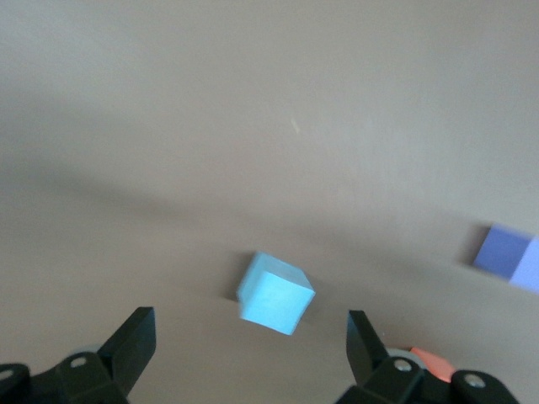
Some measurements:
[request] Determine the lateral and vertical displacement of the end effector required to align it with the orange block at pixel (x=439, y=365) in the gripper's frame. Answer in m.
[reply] Right 0.237 m / down 0.179 m
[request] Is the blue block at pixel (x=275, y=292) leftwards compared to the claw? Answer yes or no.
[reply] No
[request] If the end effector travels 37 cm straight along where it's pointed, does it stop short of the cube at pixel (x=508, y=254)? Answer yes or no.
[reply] No
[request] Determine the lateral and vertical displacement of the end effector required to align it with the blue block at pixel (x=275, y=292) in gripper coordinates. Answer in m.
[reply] Right 0.014 m / down 0.043 m
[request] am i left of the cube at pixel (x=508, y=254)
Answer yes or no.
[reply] Yes
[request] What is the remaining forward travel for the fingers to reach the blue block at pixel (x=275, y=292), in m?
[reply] 0.171 m
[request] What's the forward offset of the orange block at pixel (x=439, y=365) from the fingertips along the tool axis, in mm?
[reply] 261 mm
